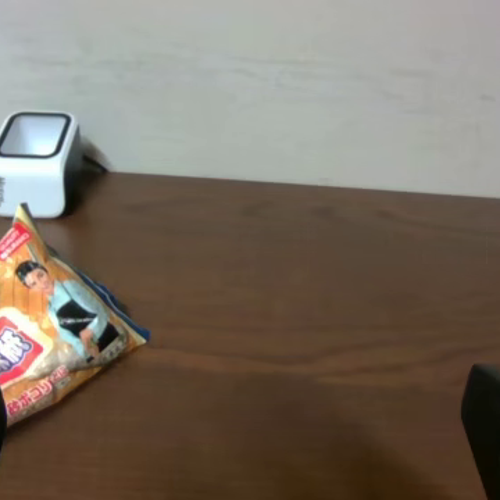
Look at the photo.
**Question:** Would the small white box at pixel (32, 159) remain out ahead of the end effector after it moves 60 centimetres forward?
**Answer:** no

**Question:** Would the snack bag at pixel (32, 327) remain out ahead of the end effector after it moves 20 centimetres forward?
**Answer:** no

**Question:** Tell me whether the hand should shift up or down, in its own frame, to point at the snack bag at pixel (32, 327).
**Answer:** down

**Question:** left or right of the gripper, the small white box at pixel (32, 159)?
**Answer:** left

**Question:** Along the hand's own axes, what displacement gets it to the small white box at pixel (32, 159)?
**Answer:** 20.4 centimetres left, then 3.9 centimetres down, then 39.2 centimetres forward

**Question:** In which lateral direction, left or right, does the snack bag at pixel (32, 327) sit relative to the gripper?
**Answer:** left

